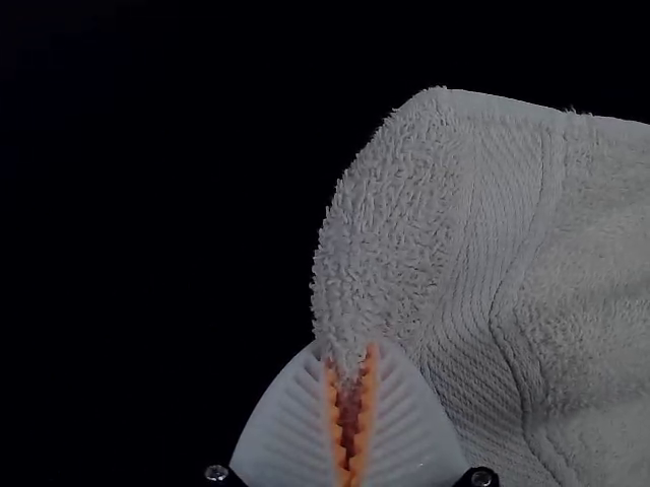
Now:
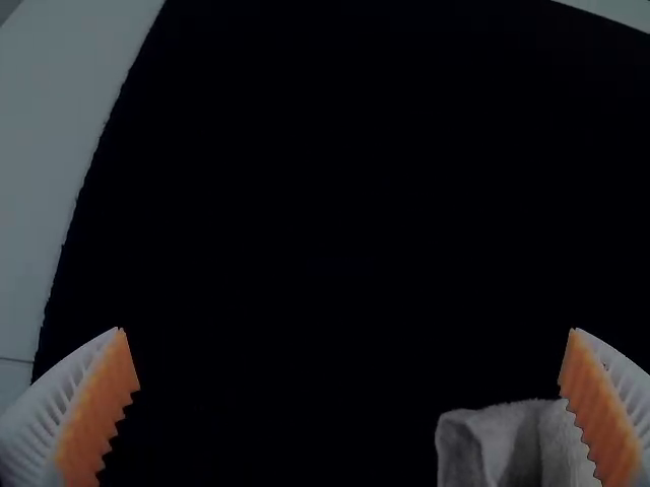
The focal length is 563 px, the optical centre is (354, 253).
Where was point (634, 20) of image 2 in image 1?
out of view
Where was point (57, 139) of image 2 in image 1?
out of view
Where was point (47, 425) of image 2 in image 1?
on the gripper
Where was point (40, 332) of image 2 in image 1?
out of view
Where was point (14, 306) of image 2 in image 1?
out of view
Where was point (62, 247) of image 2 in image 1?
out of view
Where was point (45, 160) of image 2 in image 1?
out of view
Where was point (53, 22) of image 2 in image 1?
out of view
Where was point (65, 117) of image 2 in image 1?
out of view
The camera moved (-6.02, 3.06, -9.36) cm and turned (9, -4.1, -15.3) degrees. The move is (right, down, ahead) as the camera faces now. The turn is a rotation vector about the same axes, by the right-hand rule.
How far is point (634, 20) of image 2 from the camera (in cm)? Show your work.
Match in image 1: out of view, so can't triangulate
Depth ~ 74.1 cm
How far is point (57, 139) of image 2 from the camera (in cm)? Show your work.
Match in image 1: out of view, so can't triangulate
Depth ~ 33.9 cm
